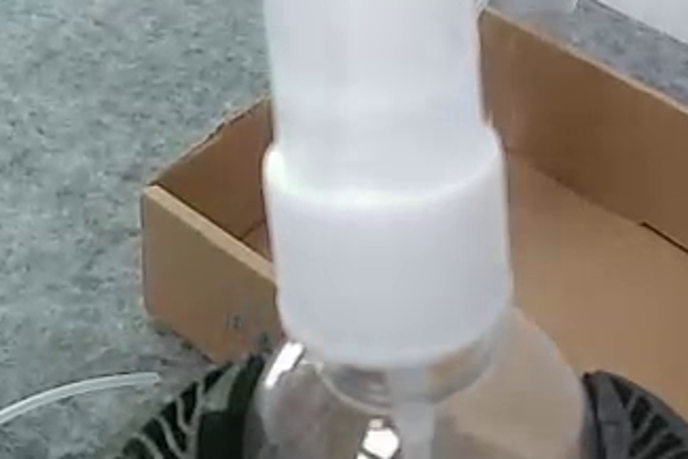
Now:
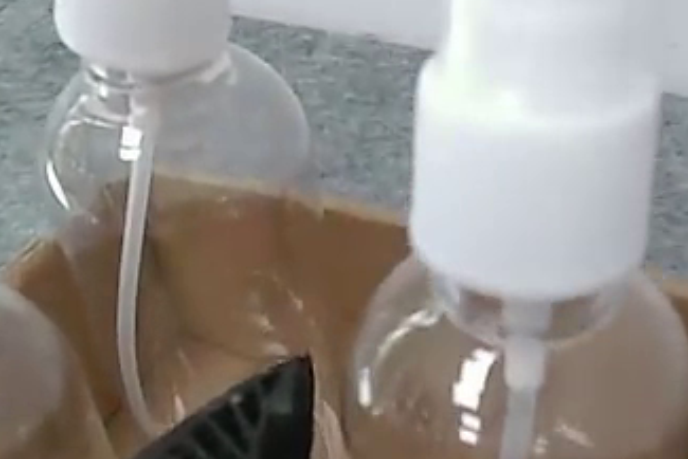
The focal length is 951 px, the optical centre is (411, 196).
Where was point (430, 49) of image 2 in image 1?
out of view
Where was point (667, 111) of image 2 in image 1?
out of view
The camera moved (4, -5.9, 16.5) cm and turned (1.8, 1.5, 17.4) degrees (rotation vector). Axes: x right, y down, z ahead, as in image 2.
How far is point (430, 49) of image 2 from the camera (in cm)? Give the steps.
Match in image 1: out of view, so can't triangulate
Depth by eye: about 35.0 cm
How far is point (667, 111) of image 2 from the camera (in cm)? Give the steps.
Match in image 1: out of view, so can't triangulate
Depth by eye: about 31.6 cm
